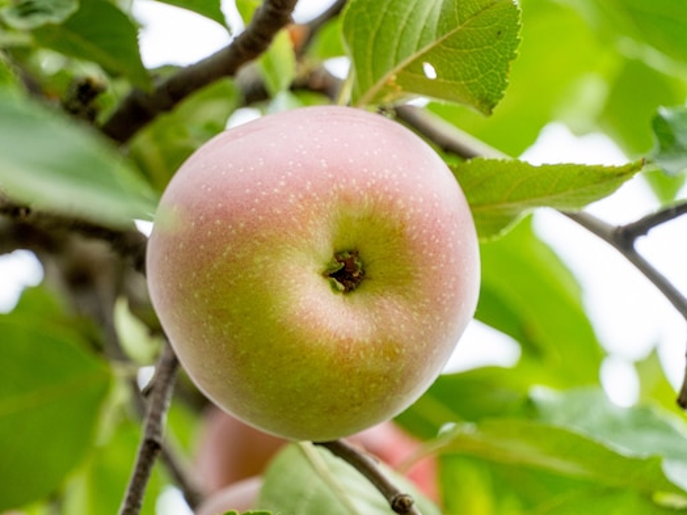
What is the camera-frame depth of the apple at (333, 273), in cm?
68.5
